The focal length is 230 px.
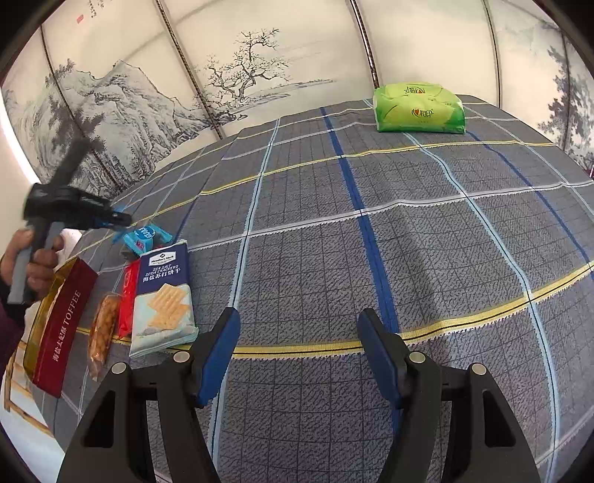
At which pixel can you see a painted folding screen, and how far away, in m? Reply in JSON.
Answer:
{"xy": [223, 74], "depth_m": 0.478}

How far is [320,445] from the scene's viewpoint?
0.276 feet

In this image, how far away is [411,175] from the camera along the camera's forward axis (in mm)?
199

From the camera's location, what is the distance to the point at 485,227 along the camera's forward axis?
134 millimetres

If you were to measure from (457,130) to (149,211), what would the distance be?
0.522 m

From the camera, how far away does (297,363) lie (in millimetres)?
119

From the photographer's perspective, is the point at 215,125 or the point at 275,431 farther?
the point at 215,125

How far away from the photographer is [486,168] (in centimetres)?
17.5

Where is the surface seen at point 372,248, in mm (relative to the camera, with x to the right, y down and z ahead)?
(53, -3, 157)

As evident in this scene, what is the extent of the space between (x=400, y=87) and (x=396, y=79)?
1.119 ft

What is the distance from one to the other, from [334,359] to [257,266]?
0.094m

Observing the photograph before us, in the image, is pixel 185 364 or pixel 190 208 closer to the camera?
pixel 185 364

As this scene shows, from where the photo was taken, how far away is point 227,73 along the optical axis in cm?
47.4

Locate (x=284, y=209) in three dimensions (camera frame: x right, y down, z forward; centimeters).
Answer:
(-1.3, -4.1, 21.8)

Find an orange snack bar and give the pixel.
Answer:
(102,327)

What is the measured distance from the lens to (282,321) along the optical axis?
5.54 inches

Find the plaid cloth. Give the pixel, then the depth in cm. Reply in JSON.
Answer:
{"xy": [408, 242], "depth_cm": 14.9}

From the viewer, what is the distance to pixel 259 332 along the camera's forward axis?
5.49 inches

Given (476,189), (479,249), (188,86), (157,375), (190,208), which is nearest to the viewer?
(157,375)

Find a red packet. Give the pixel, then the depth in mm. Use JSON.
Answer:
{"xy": [128, 297], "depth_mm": 184}

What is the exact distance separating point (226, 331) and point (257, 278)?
78 millimetres

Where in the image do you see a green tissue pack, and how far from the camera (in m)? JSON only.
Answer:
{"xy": [420, 108], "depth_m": 0.230}

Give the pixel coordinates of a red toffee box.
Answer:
[59,327]
